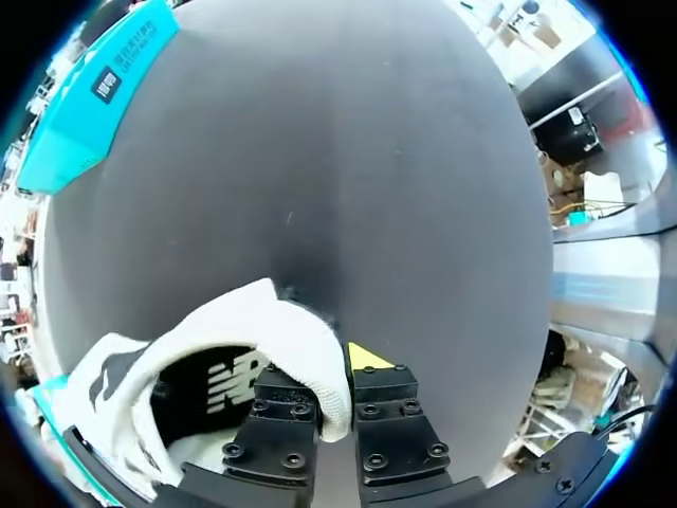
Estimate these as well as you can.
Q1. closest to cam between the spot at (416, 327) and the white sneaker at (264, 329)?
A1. the white sneaker at (264, 329)

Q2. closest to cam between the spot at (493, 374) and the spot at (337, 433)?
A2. the spot at (337, 433)

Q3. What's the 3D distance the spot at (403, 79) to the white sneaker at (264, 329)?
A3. 28.9 centimeters

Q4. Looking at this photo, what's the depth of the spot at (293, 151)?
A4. 18.6 centimeters

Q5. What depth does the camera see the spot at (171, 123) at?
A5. 17.7 centimeters

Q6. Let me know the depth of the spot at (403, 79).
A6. 19.5 centimeters

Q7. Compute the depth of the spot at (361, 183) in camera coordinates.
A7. 18.9 centimeters

